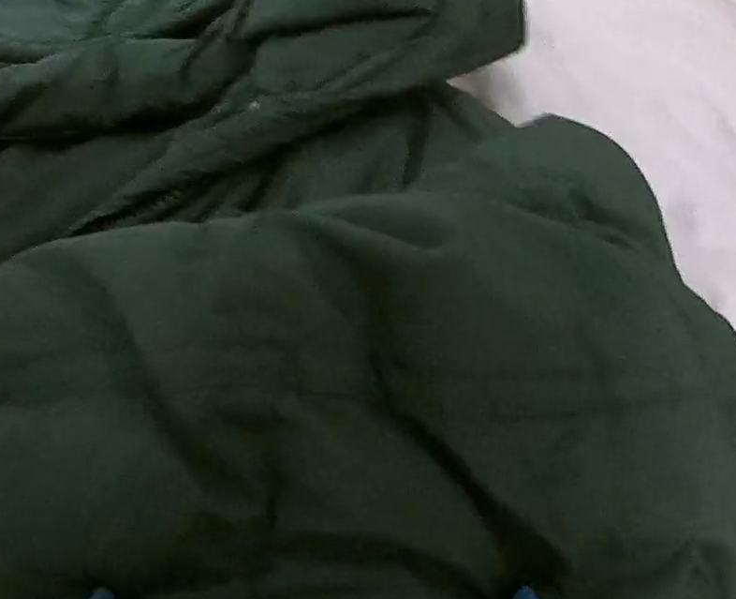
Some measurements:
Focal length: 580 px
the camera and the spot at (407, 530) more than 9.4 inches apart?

no

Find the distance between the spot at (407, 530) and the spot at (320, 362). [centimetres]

The distance is about 3.7 centimetres.

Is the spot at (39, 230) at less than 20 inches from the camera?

yes

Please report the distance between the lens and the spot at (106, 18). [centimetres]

28.2 centimetres.

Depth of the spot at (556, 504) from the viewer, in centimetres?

10.6 centimetres or so.

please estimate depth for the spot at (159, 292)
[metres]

Depth: 0.111 metres.

